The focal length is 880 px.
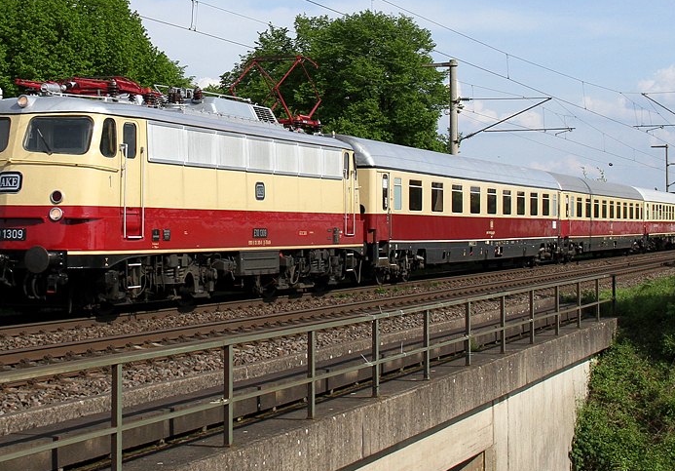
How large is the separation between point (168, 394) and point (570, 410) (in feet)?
25.7

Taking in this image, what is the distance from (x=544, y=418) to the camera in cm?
1290

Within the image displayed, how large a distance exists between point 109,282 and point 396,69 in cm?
3718

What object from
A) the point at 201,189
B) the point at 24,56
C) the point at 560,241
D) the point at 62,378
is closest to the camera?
the point at 62,378

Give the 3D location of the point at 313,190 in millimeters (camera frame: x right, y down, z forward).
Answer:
(-541, -1004, 19547)

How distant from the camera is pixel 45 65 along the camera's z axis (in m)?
29.5

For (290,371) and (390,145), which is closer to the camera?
(290,371)

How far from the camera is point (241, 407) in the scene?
7.52 metres

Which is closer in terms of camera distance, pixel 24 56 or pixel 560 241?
pixel 24 56

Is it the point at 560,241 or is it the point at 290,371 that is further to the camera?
the point at 560,241

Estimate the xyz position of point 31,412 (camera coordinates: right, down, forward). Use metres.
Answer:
(-2.47, 1.42, 7.24)

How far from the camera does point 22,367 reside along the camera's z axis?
973 cm

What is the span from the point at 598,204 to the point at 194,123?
27948 mm

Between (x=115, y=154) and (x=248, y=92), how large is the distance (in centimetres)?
3797

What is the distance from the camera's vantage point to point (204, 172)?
1597 cm

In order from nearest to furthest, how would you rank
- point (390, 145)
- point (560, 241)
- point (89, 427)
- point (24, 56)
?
1. point (89, 427)
2. point (390, 145)
3. point (24, 56)
4. point (560, 241)

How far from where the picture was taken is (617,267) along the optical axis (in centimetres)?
2878

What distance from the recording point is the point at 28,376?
4.93 m

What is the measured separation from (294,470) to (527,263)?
94.8 ft

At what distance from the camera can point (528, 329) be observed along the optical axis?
13.4 meters

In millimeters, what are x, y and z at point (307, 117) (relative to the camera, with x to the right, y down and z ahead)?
(-740, -2896, 21435)

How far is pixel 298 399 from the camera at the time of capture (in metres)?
8.20

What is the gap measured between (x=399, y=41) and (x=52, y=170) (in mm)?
37753
